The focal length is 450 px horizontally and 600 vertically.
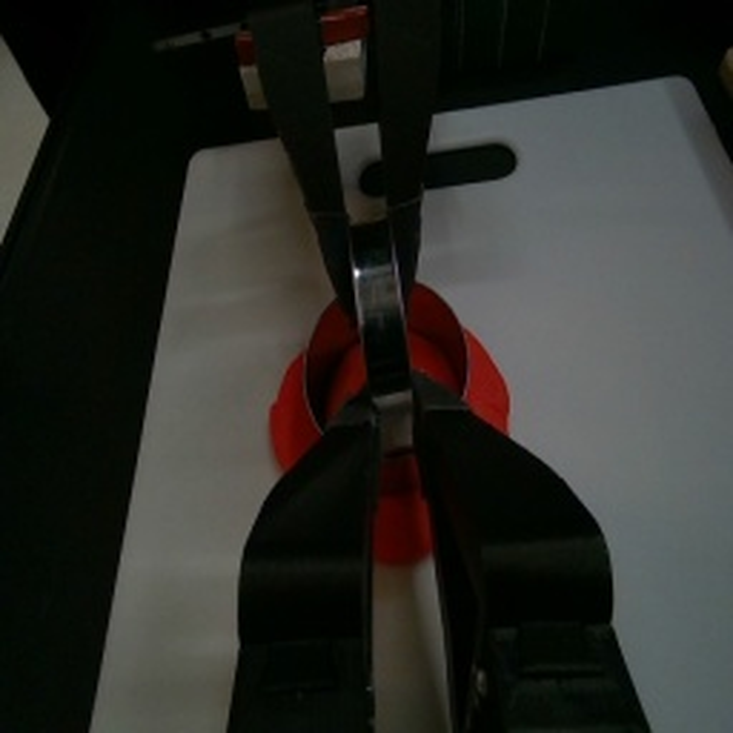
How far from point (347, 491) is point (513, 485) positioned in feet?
0.107

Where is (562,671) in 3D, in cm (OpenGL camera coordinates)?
(2.9, -3.4, -6.6)

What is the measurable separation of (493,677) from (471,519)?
0.062 ft

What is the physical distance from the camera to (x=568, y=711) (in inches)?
2.46

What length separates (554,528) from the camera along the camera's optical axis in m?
0.075

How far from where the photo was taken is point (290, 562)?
0.072m

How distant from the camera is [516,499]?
3.27 inches

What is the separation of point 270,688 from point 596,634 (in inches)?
2.00

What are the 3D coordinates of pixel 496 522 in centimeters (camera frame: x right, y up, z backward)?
(2.3, -2.0, -7.8)

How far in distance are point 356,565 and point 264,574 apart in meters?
0.015

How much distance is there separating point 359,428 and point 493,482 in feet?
0.134

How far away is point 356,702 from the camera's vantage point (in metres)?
0.064

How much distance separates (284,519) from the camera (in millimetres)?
81

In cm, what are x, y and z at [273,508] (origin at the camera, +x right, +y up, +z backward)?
(-1.8, -2.0, -8.5)

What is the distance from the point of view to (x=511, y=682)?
0.066m

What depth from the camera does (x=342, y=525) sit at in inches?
3.13

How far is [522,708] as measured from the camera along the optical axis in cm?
6.3
